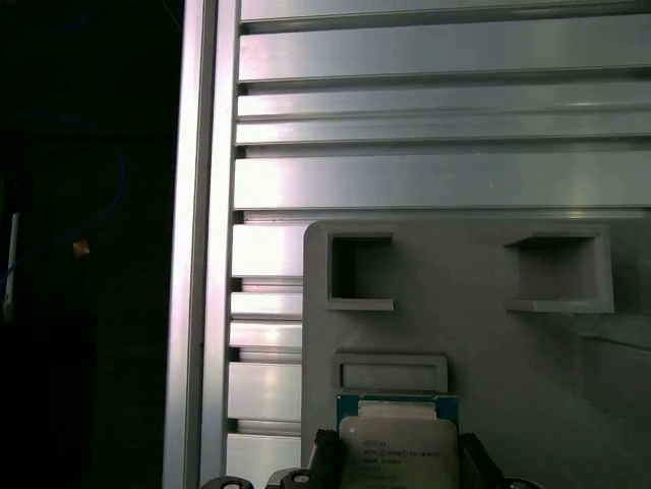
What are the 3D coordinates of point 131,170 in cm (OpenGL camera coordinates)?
(-56.2, 23.3, -116.9)

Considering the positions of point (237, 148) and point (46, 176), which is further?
point (46, 176)

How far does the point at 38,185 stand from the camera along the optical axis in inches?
46.66

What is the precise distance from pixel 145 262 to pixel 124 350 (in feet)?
0.845

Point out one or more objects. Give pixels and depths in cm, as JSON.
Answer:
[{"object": "cpu", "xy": [397, 452], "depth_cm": 14.2}]

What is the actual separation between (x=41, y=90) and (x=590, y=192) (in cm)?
149.3

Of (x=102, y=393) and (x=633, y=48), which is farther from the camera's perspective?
(x=102, y=393)

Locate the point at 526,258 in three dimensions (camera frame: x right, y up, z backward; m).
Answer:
(0.113, -0.004, -0.224)

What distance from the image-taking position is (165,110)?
1177 mm

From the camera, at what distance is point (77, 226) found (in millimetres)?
1171

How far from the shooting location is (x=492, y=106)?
9.17 inches

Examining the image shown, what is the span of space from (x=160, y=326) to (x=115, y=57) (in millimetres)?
818

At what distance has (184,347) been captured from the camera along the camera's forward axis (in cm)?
22.9

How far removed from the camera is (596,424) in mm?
218

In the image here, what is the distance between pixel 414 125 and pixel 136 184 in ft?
3.653

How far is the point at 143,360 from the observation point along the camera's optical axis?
3.721ft

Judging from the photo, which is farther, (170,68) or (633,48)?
(170,68)

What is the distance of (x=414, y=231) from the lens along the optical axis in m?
0.227
